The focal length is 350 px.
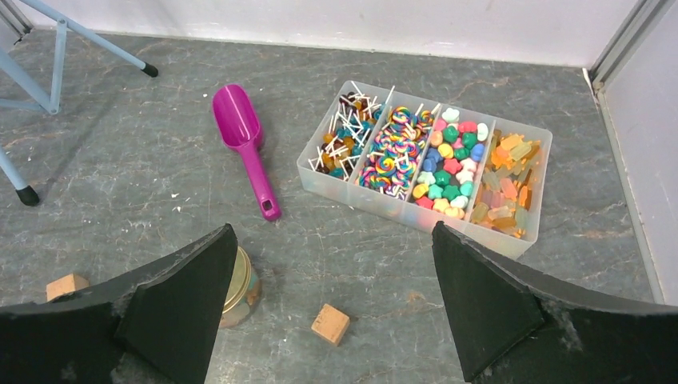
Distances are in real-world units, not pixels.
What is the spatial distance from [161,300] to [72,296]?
0.018 metres

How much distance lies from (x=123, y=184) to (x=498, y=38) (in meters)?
0.652

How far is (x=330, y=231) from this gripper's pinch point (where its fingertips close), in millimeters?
299

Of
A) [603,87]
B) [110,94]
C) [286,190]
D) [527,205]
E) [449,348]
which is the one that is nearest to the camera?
[449,348]

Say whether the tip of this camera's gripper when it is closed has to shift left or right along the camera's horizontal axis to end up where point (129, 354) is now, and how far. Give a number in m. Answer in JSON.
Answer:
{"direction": "left", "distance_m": 0.043}

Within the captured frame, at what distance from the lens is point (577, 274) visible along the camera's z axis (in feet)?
1.311

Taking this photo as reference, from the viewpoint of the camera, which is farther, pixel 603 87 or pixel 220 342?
pixel 603 87

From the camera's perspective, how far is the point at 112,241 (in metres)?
0.457

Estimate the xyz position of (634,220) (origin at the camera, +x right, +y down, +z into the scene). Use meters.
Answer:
(0.375, 0.034, 0.432)

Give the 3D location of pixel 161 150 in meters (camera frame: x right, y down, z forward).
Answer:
(-0.274, -0.067, 0.537)

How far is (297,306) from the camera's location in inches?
15.69

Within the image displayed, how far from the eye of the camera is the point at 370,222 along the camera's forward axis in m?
0.450

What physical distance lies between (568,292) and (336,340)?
12.00 inches

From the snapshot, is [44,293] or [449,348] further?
[44,293]

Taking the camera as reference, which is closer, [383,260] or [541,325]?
[541,325]

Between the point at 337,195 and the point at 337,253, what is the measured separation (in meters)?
0.075

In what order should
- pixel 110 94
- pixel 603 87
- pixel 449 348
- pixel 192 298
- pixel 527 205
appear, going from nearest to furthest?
pixel 192 298, pixel 449 348, pixel 527 205, pixel 603 87, pixel 110 94

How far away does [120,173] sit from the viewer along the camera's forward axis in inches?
20.38

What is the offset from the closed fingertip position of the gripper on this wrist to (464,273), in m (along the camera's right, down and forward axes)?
(0.043, 0.010, -0.036)

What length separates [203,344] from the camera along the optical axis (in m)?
0.114

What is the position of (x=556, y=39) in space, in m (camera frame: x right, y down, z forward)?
(0.367, -0.258, 0.575)

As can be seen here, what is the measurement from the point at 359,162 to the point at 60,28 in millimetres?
477

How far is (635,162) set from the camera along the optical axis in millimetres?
475

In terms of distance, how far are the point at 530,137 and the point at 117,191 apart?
0.582 meters

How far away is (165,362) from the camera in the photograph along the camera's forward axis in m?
0.089

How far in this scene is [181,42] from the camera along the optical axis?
68.6 cm

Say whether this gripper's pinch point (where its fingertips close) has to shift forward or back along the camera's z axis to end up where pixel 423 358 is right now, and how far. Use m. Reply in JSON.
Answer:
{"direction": "forward", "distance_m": 0.213}
